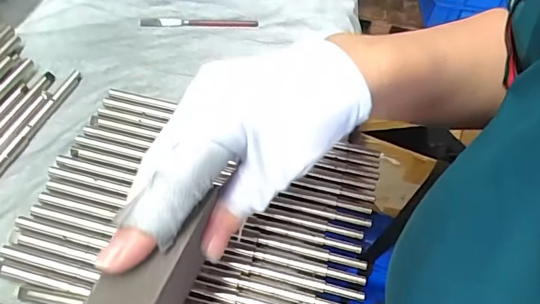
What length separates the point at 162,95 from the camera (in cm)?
35.6

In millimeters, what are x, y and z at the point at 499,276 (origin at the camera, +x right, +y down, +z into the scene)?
(88, 47, 168)

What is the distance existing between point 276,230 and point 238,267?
3.5cm

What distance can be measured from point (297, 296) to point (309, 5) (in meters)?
0.274

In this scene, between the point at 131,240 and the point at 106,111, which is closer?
the point at 131,240

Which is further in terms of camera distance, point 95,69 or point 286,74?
point 95,69

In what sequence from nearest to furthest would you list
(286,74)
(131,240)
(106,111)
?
(131,240), (286,74), (106,111)

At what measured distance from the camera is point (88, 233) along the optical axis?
0.907 ft

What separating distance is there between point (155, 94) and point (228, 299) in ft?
0.588

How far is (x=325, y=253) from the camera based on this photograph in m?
0.274

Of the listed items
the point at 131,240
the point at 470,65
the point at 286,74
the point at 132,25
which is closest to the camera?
the point at 131,240

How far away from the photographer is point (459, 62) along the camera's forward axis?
0.265 meters

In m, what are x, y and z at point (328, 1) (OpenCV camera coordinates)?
(0.056, -0.145, 0.421)

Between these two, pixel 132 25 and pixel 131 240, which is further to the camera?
pixel 132 25

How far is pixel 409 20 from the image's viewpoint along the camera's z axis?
5.088 ft

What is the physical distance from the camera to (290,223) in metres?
0.286

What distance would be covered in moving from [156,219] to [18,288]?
0.140 m

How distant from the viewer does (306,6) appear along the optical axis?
0.416 meters

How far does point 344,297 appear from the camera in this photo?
0.258m

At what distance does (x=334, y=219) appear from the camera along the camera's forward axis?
290 mm

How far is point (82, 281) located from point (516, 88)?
0.261m

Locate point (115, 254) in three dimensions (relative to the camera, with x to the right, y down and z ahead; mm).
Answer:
(-59, 39, 167)

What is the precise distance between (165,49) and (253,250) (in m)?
0.212
